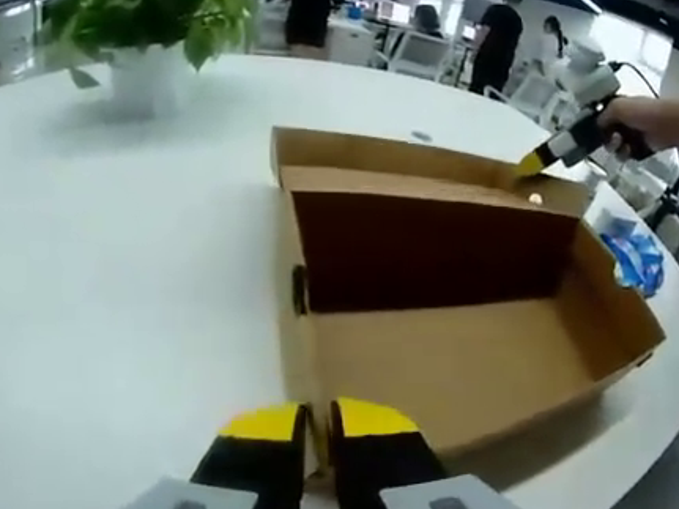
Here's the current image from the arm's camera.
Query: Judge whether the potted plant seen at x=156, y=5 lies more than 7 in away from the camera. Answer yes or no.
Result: yes
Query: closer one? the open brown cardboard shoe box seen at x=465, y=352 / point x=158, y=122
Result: That would be the open brown cardboard shoe box seen at x=465, y=352.
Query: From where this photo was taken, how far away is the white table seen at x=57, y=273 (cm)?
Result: Roughly 21.0 cm from the viewpoint.
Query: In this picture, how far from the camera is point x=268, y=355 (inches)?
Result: The camera is 8.3 in from point x=268, y=355.
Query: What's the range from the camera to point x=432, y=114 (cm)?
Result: Somewhere near 70.2 cm.
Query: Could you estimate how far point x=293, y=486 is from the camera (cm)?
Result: Somewhere near 6.4 cm.
